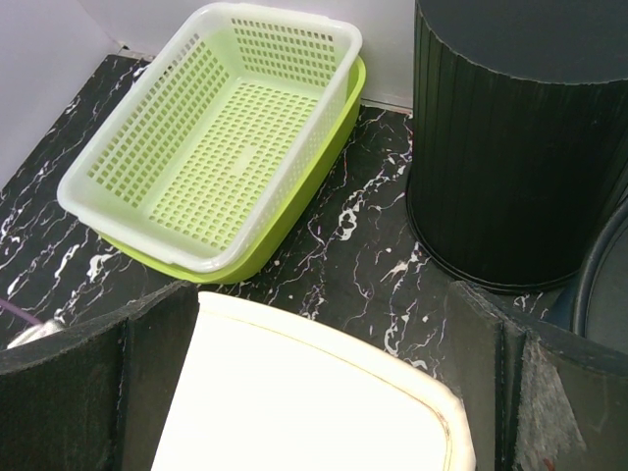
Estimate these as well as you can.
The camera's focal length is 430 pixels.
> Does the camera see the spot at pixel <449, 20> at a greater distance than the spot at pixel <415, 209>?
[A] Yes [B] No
B
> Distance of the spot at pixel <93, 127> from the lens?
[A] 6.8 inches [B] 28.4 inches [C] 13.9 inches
B
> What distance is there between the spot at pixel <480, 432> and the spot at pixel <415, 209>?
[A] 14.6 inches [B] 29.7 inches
A
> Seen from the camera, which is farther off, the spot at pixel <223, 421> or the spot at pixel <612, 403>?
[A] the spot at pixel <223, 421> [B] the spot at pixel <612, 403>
A
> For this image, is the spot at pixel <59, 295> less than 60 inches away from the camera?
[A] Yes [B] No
A
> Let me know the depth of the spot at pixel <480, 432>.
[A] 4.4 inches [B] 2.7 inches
A
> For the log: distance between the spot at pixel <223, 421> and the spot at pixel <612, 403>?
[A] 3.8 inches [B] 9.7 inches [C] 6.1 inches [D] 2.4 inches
B
